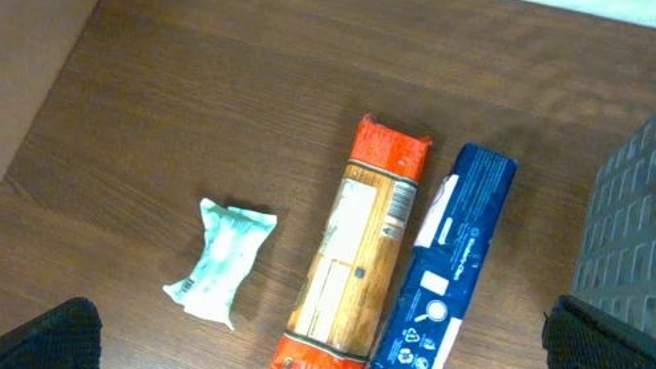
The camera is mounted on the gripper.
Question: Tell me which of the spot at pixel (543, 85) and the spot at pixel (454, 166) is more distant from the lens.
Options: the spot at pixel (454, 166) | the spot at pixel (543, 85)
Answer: the spot at pixel (543, 85)

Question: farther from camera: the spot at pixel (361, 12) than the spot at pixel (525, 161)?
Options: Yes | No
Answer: Yes

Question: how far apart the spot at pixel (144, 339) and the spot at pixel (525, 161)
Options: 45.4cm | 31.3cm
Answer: 45.4cm

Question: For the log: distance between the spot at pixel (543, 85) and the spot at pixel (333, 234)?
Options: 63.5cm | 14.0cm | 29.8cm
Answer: 29.8cm

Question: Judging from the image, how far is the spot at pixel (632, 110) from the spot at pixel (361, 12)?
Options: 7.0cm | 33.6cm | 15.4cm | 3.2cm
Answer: 33.6cm

